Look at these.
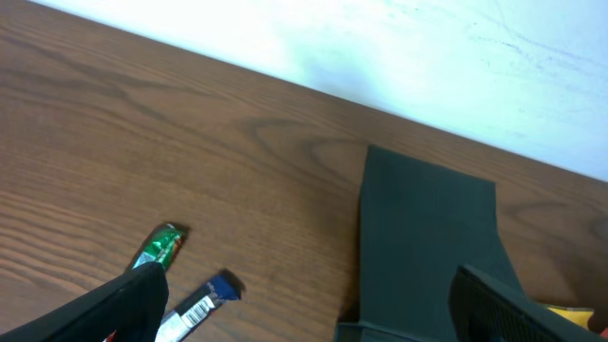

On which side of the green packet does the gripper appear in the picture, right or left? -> Right.
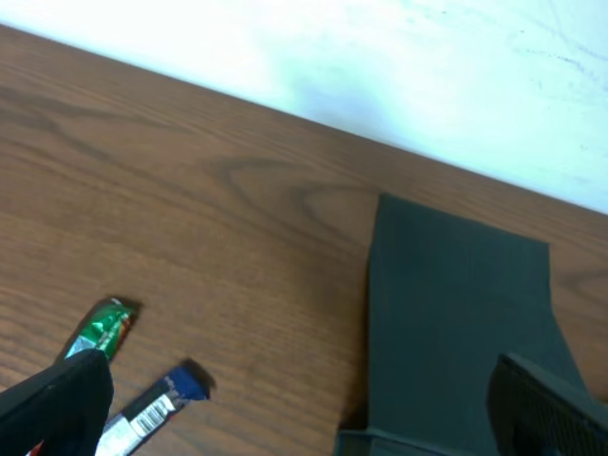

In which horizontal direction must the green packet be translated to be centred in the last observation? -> Right.
